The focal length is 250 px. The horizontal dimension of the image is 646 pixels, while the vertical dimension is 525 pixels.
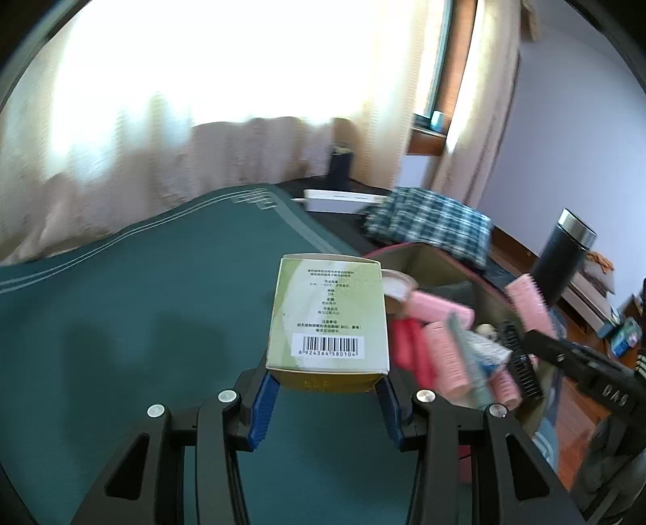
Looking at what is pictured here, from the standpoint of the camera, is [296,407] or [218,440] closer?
[218,440]

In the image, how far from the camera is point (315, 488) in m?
0.14

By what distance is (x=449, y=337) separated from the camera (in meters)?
0.20

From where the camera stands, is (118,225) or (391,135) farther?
(391,135)

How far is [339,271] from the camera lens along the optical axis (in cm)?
10.5

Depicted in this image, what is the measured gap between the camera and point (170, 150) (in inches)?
12.13

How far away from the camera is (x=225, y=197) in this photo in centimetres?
42.7

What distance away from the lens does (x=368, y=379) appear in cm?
8.8

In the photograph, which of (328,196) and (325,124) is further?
(325,124)

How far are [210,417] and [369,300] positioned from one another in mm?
73

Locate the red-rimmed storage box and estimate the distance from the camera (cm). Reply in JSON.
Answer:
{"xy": [428, 253], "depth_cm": 31.5}

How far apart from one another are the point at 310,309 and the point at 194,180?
43.9 centimetres

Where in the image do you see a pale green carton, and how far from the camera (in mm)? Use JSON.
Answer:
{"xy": [328, 315], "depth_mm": 93}

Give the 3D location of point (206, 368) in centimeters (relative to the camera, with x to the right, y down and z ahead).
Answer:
(-11.4, 8.1, 20.6)

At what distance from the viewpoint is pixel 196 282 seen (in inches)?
11.10

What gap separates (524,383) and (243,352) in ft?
0.95

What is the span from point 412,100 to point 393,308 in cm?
51.4

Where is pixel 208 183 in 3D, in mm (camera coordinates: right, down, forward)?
(-238, -199, 431)

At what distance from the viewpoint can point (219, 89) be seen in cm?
30.8

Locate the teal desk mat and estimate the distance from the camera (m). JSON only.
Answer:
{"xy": [141, 307], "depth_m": 0.238}
